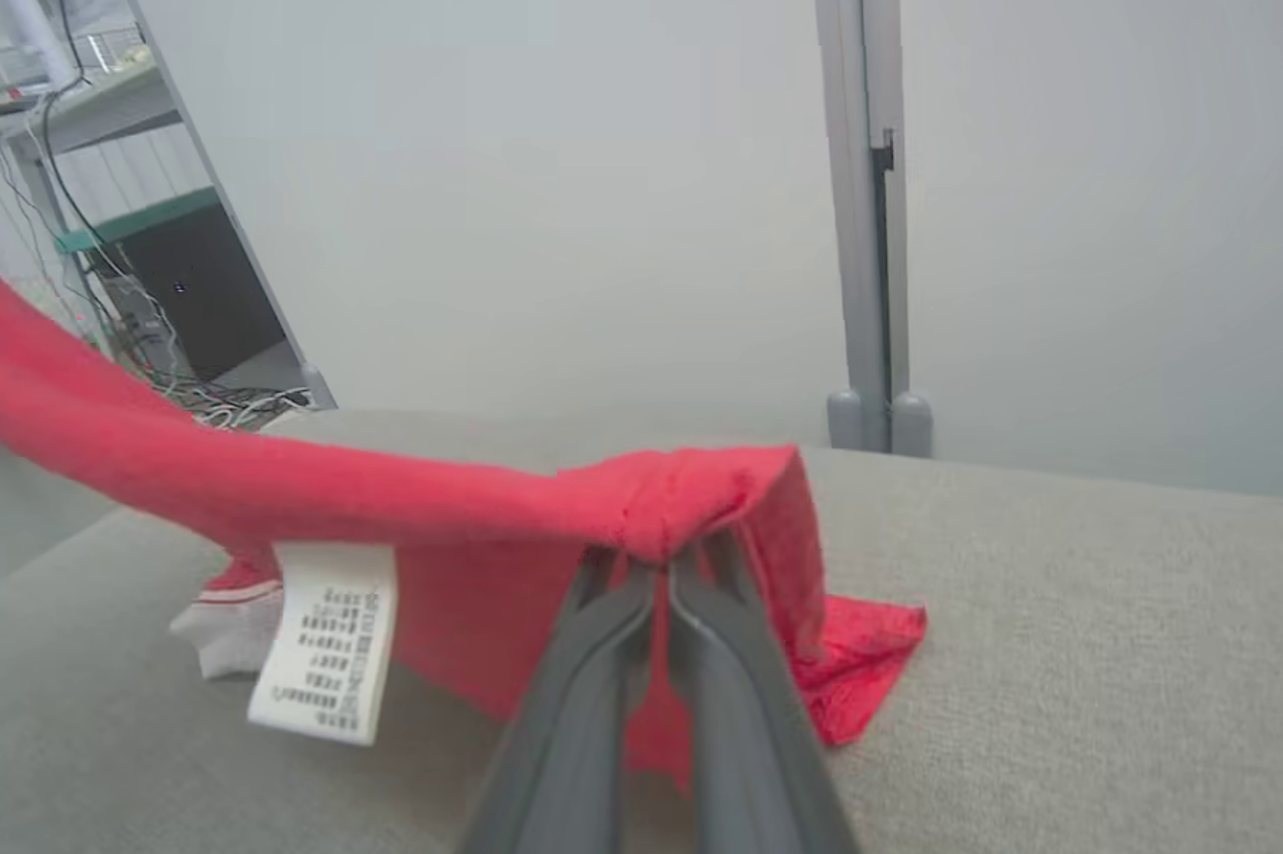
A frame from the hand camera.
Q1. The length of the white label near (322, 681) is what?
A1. Around 3.1 centimeters

